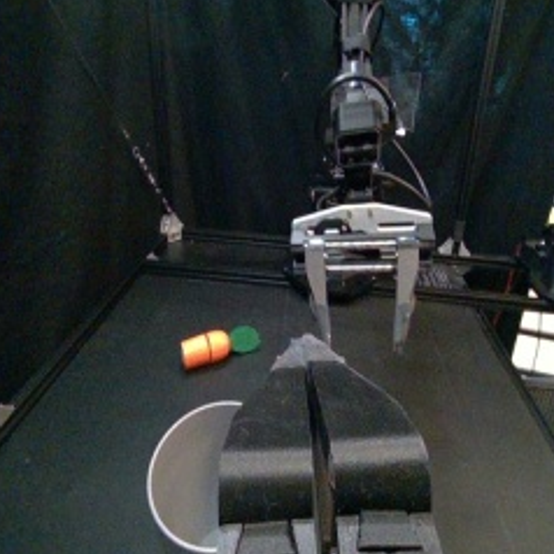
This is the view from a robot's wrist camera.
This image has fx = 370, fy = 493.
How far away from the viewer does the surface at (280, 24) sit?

I'd say 94.4 centimetres.

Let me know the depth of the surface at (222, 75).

101.0 centimetres from the camera.

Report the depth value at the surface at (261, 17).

It's roughly 94.8 centimetres from the lens.

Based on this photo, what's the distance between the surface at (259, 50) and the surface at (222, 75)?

~11.7 centimetres

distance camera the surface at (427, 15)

The surface at (427, 15) sits about 87.9 centimetres away.

